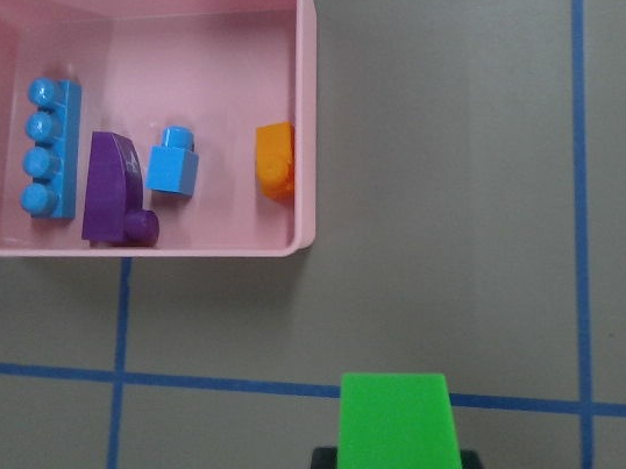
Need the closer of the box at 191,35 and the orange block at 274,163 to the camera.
orange block
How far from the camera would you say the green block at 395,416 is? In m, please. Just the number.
0.154
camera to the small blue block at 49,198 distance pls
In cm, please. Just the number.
47.2
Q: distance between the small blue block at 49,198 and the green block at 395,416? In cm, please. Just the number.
42.6
